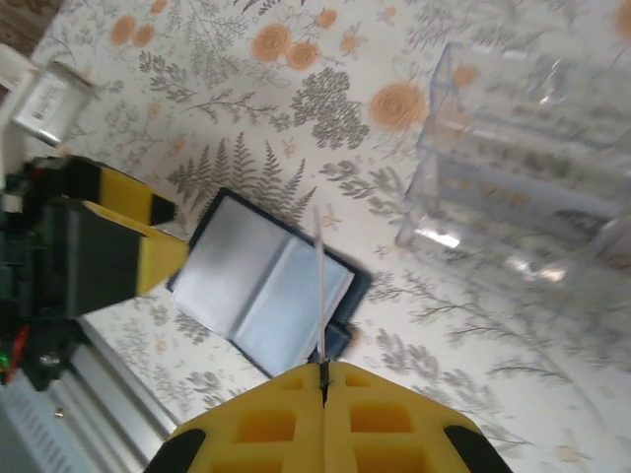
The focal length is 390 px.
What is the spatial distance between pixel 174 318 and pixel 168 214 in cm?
9.2

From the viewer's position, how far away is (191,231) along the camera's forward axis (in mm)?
349

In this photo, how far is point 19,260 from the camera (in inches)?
7.90

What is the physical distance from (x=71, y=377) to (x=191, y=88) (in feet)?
1.005

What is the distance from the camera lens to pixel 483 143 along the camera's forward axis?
0.883 feet

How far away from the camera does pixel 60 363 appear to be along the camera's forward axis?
364 mm

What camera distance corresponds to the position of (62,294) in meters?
0.199

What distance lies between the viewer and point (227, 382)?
30.3 centimetres

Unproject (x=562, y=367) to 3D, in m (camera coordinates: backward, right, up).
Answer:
(-0.224, 0.144, -0.077)

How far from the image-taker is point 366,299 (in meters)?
0.277

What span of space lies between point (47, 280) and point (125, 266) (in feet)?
0.129

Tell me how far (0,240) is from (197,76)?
0.845 ft

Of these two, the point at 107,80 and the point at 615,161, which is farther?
the point at 107,80

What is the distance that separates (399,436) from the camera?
0.060 metres

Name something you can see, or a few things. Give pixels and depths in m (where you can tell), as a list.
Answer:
- clear tray (532, 177)
- holder (261, 286): 0.296 m

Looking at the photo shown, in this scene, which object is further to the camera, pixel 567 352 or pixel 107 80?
pixel 107 80

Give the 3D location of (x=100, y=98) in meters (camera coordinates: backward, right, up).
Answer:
(-0.440, -0.252, 0.160)

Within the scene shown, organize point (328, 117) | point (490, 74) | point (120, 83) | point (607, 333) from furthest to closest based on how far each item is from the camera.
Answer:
1. point (120, 83)
2. point (328, 117)
3. point (490, 74)
4. point (607, 333)
